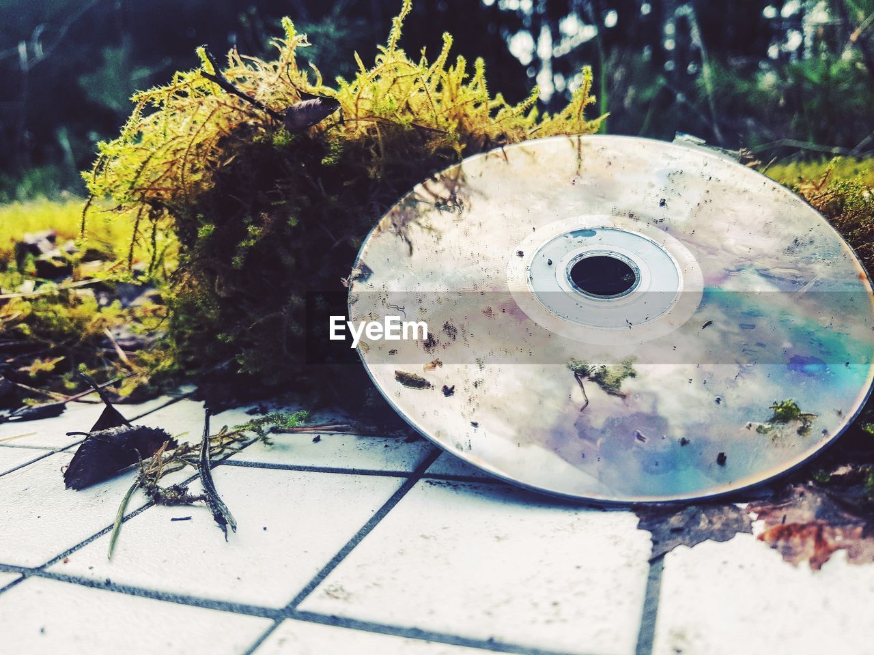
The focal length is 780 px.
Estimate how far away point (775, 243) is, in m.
0.185
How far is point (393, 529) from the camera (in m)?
0.148
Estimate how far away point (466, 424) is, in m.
0.166
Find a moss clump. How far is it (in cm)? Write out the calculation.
Position in the image: (605, 374)
Edge pixels: (567, 367), (636, 376)
Apparent span = sqrt((636 - 567)**2 + (376 - 367)**2) = 70 px
Actual span ~ 1.5 cm
Depth = focal length * actual span / apparent span = 780 * 1.5 / 70 = 16.7 cm
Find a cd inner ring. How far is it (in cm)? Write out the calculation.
Position in the image: (612, 295)
Edge pixels: (507, 271), (701, 288)
Apparent span = sqrt((701 - 507)**2 + (288 - 271)**2) = 195 px
Actual span ~ 4.6 cm
Depth = focal length * actual span / apparent span = 780 * 4.6 / 195 = 18.4 cm
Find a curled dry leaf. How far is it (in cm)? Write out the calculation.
Position in the image: (111, 446)
Edge pixels: (64, 477), (156, 428)
Apparent span = sqrt((156 - 64)**2 + (477 - 428)**2) = 104 px
Actual span ~ 2.4 cm
Depth = focal length * actual span / apparent span = 780 * 2.4 / 104 = 18.0 cm
